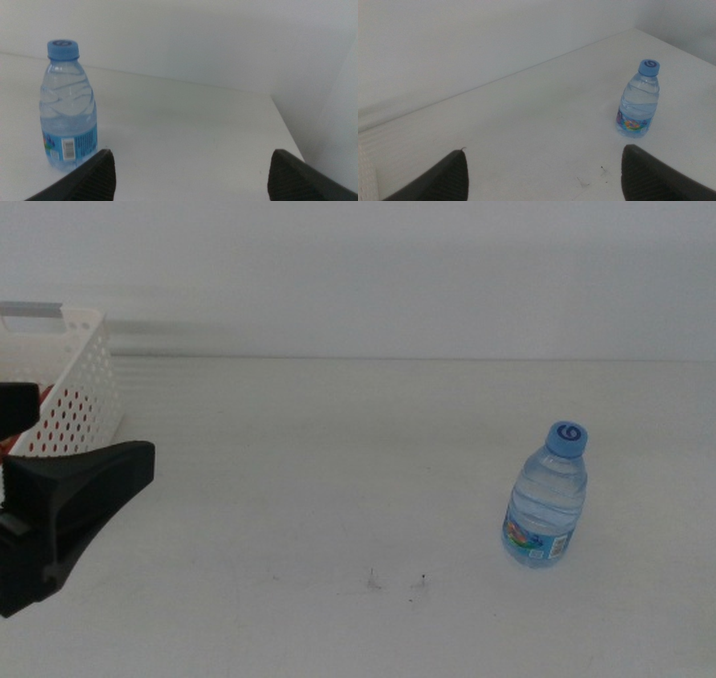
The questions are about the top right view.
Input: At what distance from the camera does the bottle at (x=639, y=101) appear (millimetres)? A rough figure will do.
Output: 445 millimeters
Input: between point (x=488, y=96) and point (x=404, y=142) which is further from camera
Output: point (x=488, y=96)
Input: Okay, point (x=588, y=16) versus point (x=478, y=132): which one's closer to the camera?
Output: point (x=478, y=132)
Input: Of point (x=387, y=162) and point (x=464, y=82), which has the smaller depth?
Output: point (x=387, y=162)
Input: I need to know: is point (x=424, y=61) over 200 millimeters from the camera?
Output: yes
